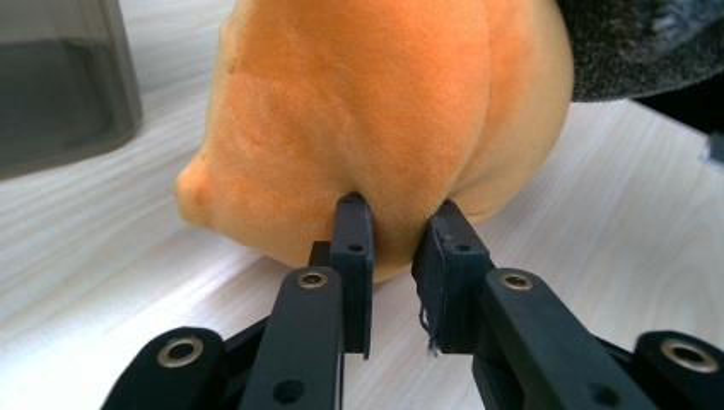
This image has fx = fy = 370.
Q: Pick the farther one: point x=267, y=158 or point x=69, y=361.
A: Point x=69, y=361
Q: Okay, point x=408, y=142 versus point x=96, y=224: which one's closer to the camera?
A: Point x=408, y=142
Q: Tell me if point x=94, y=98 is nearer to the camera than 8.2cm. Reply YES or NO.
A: NO
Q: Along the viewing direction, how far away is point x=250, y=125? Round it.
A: Roughly 10cm
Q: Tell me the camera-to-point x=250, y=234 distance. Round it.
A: Roughly 12cm
